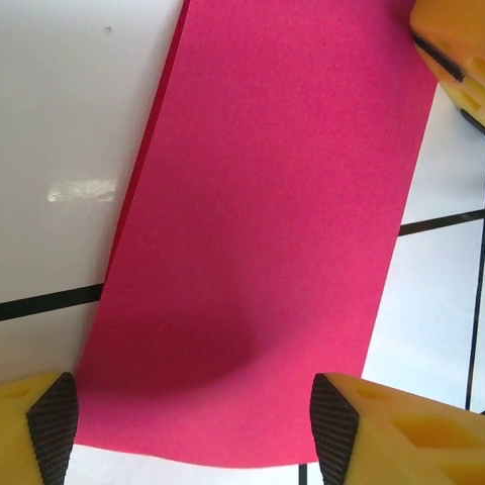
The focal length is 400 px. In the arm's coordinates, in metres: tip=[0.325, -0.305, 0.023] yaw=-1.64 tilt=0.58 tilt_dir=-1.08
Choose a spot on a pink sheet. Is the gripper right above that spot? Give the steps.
Pink sheet: pixel (252, 258)
Spot straight below the gripper: (169, 367)
Offset right in the image ≈ 0.025 m
Offset up in the image ≈ 0.027 m
Image right, in the arm's axes = (cos(yaw), sin(yaw)) = (cos(-1.64), sin(-1.64)) = (-0.069, -0.998)
Image up, in the arm's axes = (-sin(yaw), cos(yaw)) = (0.998, -0.069)
Move = offset right · image right + offset up · image up = 0.025 · (-0.069, -0.998) + 0.027 · (0.998, -0.069) = (0.025, -0.027) m
New position = tip + move = (0.325, -0.305) + (0.025, -0.027) = (0.350, -0.332) m
Length of the move = √(0.025² + (-0.027)²) = 0.037 m
Lined up (within 0.02 m)? 0.037 ≥ 0.02, so no
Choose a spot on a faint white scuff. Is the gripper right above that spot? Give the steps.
Faint white scuff: pixel (96, 189)
Spot straight below the gripper: (169, 367)
Offset right in the image ≈ -0.017 m
Offset up in the image ≈ 0.047 m
Image right, in the arm's axes = (cos(yaw), sin(yaw)) = (cos(-1.64), sin(-1.64)) = (-0.069, -0.998)
Image up, in the arm's axes = (-sin(yaw), cos(yaw)) = (0.998, -0.069)
Move = offset right · image right + offset up · image up = -0.017 · (-0.069, -0.998) + 0.047 · (0.998, -0.069) = (0.048, 0.014) m
New position = tip + move = (0.325, -0.305) + (0.048, 0.014) = (0.373, -0.291) m
Length of the move = √(0.048² + 0.014²) = 0.050 m
Lined up (within 0.02 m)? 0.050 ≥ 0.02, so no
